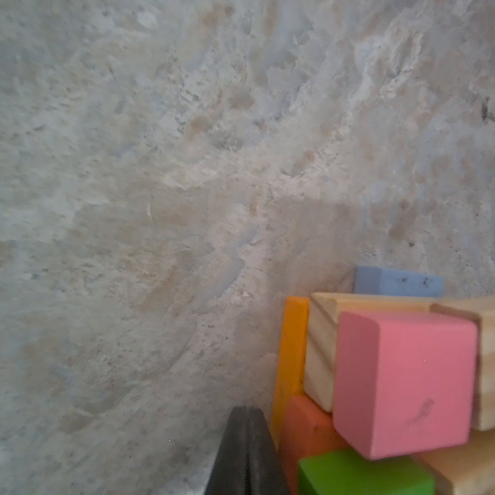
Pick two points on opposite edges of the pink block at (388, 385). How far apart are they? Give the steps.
Physical span ≈ 3.4 cm
Opposite edges: (334, 383), (473, 390)
Span in pixels = sqrt((473 - 334)^2 + (390 - 383)^2) = 139 px
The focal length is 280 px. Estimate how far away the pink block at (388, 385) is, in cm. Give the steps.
Distance = focal length * physical span / span in pixels = 280 * 3.4 / 139 = 6.8 cm
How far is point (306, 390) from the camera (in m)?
0.09
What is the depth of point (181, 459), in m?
0.09
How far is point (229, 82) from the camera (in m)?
0.10
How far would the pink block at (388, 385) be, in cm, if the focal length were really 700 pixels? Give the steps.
Distance = focal length * physical span / span in pixels = 700 * 3.4 / 139 = 17.1 cm
